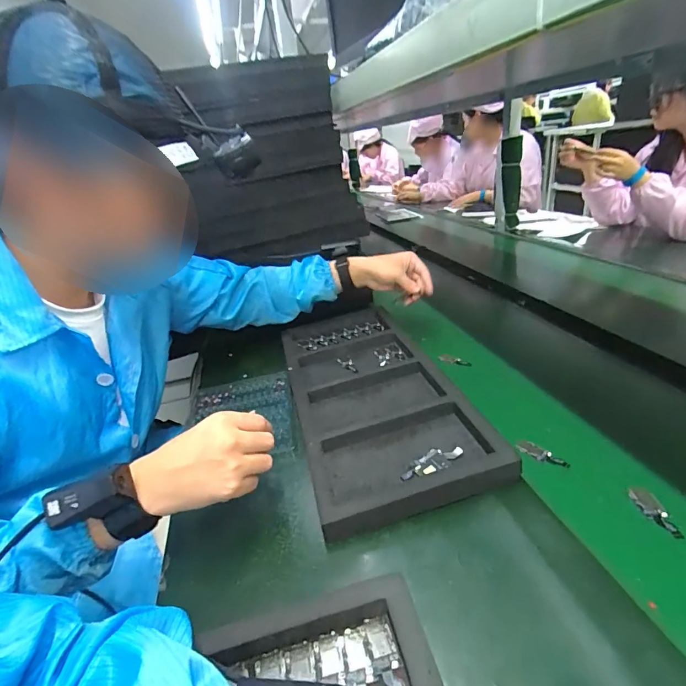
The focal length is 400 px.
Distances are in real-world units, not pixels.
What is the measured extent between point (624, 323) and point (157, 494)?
1.11 meters

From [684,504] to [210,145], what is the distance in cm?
61.9

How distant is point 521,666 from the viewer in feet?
0.98

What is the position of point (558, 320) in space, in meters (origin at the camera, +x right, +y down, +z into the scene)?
(0.436, -0.046, 0.814)

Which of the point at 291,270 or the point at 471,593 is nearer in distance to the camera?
the point at 471,593

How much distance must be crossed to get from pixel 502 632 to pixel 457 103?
65.77 inches

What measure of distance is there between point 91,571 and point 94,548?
0.072 feet

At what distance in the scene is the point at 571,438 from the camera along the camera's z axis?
0.51 meters

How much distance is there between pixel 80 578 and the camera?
0.36 m

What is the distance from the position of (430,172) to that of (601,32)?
1.76 meters

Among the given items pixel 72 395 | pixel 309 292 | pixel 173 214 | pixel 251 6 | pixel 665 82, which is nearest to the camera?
pixel 173 214

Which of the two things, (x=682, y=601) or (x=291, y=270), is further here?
(x=291, y=270)

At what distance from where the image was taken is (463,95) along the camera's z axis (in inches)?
55.24

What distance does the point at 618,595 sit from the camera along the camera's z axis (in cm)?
32.6

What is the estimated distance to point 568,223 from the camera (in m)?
1.57

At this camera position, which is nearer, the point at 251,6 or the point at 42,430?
the point at 42,430

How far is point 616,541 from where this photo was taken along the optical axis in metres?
0.38

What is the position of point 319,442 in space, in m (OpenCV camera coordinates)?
(-0.030, 0.128, 0.519)

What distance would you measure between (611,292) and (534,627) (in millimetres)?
967

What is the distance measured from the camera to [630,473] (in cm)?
44.0

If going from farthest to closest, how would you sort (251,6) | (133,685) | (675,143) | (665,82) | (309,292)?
(251,6) → (675,143) → (665,82) → (309,292) → (133,685)

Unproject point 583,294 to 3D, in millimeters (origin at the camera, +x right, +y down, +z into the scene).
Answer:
(661, -134, 1108)

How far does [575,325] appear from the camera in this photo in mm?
783
